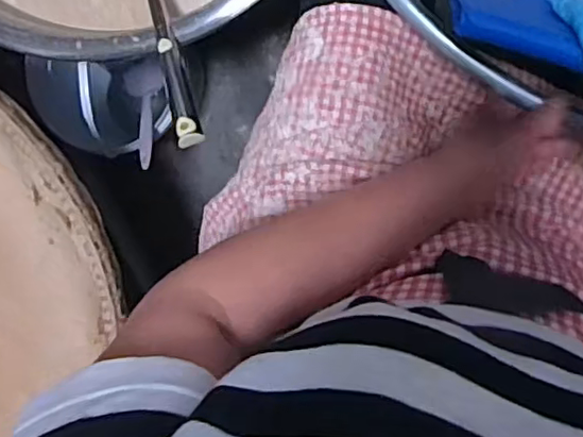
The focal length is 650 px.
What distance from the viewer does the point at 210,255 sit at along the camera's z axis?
39.9 centimetres

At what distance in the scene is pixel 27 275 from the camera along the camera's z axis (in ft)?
2.325

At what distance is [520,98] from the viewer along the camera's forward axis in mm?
505

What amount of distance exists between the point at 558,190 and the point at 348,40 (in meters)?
0.238

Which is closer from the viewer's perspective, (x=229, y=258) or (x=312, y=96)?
(x=229, y=258)

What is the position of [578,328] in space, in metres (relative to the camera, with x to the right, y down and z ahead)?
(0.172, 0.065, 0.392)

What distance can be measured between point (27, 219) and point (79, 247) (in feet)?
0.226

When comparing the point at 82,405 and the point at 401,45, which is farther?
the point at 401,45

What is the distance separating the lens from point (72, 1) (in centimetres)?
74.3

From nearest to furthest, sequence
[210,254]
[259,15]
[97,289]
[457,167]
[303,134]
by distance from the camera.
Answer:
[210,254] < [457,167] < [303,134] < [97,289] < [259,15]

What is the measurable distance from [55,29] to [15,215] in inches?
8.02

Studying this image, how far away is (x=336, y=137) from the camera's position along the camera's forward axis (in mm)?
546

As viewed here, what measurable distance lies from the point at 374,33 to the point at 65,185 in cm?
34.9

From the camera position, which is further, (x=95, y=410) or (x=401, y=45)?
(x=401, y=45)

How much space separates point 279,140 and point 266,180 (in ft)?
0.143

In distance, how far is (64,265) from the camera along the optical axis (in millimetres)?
701

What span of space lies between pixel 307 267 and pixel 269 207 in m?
0.113

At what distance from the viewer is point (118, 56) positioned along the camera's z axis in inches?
26.17

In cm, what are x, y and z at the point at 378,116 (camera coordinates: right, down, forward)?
(7.4, -8.7, 55.4)

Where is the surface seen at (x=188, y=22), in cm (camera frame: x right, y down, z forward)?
(-10.6, -20.1, 66.4)

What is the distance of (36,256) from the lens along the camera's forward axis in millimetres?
702

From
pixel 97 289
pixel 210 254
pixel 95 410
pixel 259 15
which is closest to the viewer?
pixel 95 410

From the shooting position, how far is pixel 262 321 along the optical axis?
402 mm
